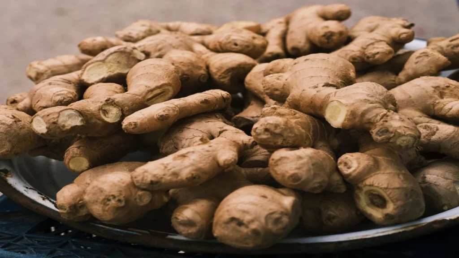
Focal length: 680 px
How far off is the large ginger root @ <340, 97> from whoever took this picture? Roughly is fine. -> 516 mm
